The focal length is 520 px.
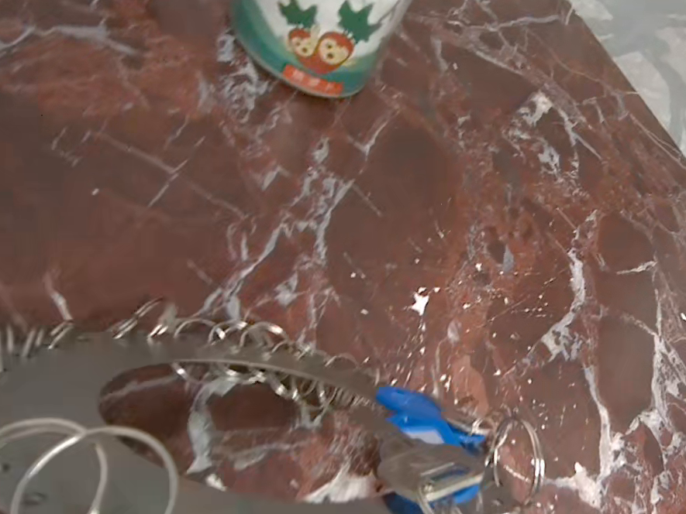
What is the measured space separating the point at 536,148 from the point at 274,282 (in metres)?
0.238

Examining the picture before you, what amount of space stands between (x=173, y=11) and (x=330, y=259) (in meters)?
0.144

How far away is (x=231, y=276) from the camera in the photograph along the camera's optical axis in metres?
0.238

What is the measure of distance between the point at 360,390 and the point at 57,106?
163 millimetres

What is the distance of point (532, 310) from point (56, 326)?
231 millimetres

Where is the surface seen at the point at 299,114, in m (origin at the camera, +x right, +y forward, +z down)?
(-0.020, 0.299, -0.071)

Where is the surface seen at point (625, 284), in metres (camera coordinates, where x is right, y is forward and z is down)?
(0.207, 0.348, 0.018)

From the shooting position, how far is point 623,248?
0.368m

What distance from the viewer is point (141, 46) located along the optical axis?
0.279 meters

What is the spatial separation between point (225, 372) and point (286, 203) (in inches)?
3.37

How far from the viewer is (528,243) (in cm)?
32.6

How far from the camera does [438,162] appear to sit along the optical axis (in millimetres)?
327

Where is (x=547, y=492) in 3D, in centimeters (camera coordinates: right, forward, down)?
(10.3, 24.2, 11.2)

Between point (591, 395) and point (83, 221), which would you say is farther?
point (591, 395)

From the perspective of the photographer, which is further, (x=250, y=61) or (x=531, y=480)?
(x=250, y=61)

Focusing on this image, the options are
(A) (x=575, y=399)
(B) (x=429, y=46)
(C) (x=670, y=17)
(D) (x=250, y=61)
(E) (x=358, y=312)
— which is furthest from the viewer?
(C) (x=670, y=17)

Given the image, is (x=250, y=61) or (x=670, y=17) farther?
(x=670, y=17)

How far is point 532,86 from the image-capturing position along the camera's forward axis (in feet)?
1.373

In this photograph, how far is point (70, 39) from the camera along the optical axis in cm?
26.6

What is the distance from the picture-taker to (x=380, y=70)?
345 millimetres

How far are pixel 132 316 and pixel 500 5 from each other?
1.304ft

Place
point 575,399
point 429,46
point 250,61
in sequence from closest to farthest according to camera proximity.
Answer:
point 575,399 < point 250,61 < point 429,46

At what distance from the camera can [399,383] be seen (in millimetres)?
243
